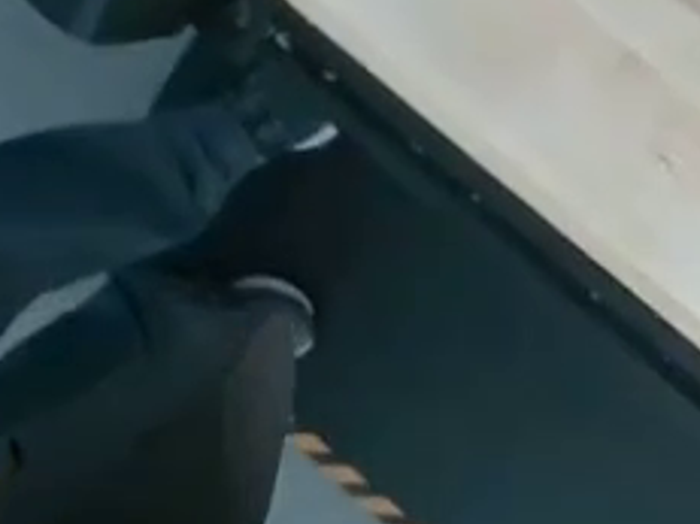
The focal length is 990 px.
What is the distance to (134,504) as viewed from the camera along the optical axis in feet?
0.252

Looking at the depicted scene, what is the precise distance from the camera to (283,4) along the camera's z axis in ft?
0.953

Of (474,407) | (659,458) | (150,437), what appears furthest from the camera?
(474,407)

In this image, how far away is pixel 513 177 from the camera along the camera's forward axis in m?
0.274

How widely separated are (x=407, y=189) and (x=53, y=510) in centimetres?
22.6

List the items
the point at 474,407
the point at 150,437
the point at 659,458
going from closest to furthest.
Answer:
the point at 150,437 < the point at 659,458 < the point at 474,407

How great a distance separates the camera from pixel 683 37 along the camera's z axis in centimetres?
24.3

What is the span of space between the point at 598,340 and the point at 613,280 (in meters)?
0.019

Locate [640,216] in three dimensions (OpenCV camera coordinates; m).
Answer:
(0.079, -0.012, 0.261)

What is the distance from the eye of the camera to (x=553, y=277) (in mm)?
277

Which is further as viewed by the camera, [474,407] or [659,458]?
[474,407]

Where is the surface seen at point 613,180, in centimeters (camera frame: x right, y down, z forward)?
(7.2, -2.2, 26.2)

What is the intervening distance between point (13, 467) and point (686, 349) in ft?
0.735

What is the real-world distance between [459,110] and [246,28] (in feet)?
0.222

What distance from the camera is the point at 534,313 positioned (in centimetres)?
28.2

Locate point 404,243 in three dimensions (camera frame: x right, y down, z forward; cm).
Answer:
(1.7, -0.6, 29.5)

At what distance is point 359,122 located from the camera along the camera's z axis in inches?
11.41

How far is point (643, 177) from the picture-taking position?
0.846 ft

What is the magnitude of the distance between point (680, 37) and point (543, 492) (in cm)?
14.2

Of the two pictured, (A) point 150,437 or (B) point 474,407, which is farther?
(B) point 474,407

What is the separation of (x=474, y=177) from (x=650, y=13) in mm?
68

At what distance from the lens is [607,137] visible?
0.850 feet
